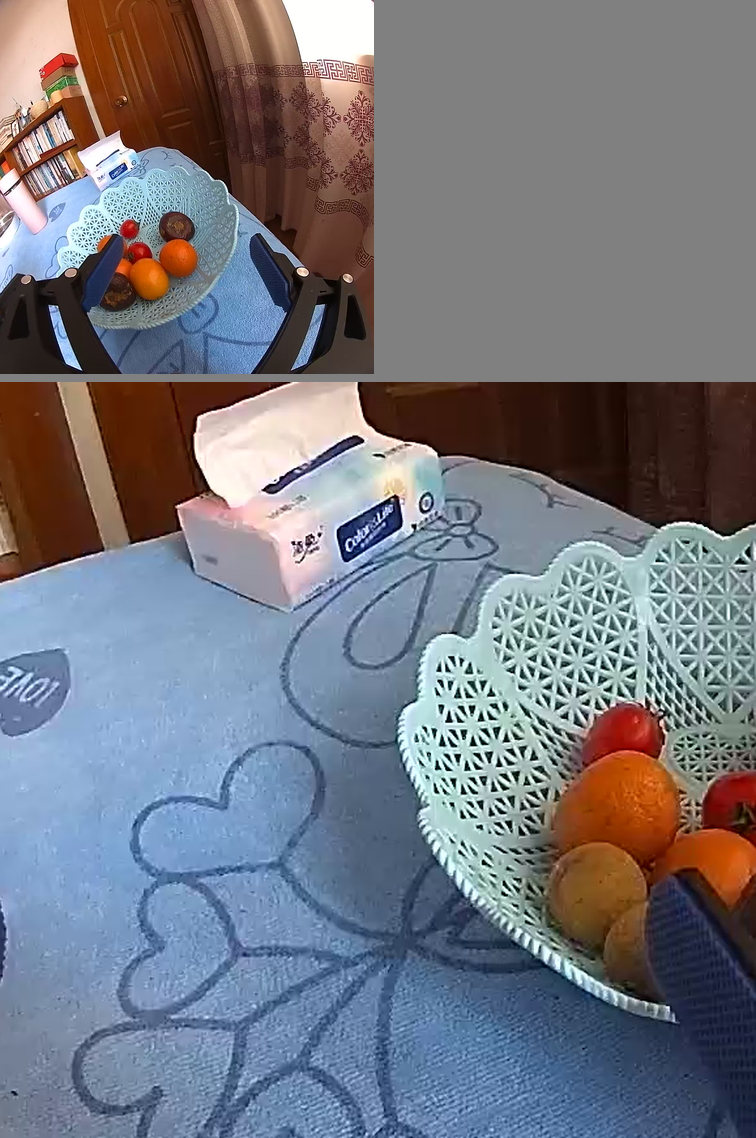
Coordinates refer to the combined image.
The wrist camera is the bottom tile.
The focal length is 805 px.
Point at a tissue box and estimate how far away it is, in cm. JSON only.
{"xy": [307, 522], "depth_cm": 40.4}
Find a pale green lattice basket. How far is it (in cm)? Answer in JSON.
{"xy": [725, 587], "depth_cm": 28.8}
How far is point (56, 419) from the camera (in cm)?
111.1
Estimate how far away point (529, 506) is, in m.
0.468
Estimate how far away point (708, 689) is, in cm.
28.3
